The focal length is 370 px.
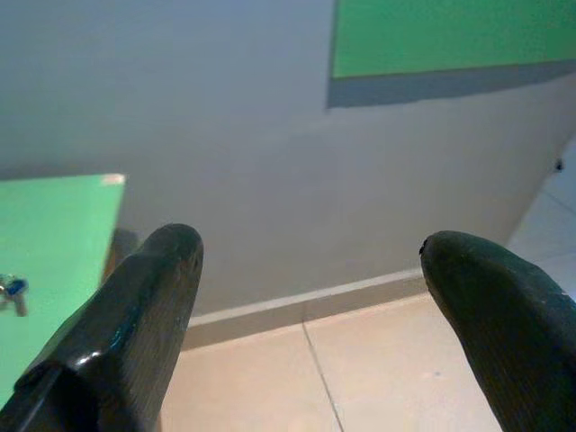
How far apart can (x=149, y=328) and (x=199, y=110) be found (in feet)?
1.637

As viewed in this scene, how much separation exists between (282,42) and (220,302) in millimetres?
569

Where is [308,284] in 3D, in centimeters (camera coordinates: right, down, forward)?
(4.3, 16.8, 89.3)

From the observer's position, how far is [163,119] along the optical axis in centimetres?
51.5

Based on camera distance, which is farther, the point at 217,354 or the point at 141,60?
the point at 217,354

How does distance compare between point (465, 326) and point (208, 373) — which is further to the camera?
point (208, 373)

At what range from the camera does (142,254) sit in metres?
0.078

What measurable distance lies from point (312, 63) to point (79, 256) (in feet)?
1.286

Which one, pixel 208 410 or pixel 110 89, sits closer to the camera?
pixel 110 89

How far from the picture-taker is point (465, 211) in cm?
88.7

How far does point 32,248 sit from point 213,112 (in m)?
0.284

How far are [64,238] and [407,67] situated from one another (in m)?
0.531

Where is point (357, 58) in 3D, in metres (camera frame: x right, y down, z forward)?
(0.098, -0.229, 0.537)

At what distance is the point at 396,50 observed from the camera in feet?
1.789

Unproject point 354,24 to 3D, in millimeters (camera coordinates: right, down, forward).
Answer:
(88, -263, 503)

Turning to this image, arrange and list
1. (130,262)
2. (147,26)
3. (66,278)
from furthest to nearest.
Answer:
(147,26), (66,278), (130,262)

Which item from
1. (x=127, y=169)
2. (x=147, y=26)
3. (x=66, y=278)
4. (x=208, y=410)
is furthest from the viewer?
(x=208, y=410)

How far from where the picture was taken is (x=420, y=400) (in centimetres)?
82.5

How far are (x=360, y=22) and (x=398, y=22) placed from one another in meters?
0.059

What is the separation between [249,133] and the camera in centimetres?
57.0

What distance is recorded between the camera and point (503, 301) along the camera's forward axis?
0.070 metres

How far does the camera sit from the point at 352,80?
1.839ft

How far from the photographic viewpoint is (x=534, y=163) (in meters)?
0.856
